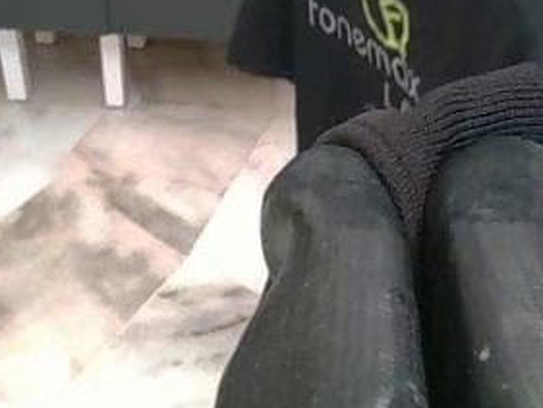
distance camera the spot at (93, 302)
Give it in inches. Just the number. 45.6
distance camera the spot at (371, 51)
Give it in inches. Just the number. 24.4
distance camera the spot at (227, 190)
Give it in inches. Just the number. 54.1
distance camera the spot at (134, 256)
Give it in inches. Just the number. 48.7
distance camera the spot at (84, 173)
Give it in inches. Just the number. 54.9
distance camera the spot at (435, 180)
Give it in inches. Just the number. 3.4
